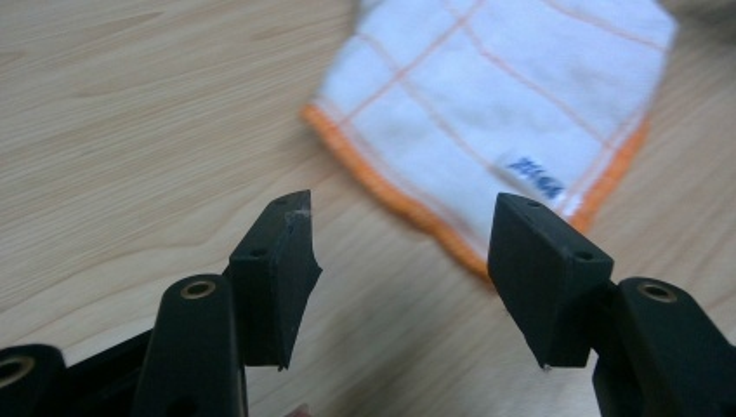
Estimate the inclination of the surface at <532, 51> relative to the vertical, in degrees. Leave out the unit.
73
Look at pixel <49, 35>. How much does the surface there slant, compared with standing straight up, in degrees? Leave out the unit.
90
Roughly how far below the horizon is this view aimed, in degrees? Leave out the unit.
57
